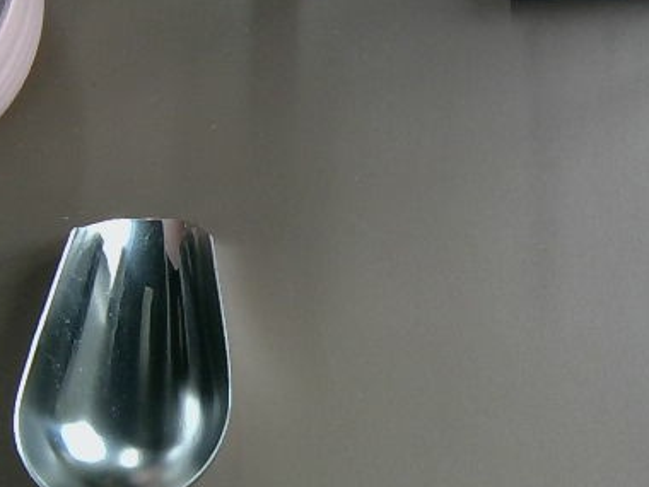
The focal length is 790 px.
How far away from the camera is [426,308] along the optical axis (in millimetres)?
411

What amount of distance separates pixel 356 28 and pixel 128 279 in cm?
18.0

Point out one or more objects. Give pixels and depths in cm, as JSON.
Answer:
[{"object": "scoop", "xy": [123, 378], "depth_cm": 39.3}]

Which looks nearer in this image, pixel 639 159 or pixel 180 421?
pixel 180 421

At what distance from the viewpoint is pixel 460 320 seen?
0.408 meters

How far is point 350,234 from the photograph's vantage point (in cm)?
42.0

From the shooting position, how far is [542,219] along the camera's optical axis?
16.36 inches

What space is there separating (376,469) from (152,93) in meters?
0.231

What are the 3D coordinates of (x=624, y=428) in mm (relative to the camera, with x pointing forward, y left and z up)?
(393, -156, -96)

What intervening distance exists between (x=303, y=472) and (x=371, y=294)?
9.8 centimetres

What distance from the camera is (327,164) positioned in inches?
16.84

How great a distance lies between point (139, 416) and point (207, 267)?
0.260 ft

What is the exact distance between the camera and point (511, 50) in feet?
1.421

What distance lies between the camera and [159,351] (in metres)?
0.398

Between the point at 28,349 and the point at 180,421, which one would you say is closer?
the point at 180,421

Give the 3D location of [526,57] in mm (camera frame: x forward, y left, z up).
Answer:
(432, -111, 102)

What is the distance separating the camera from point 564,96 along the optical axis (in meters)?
0.427
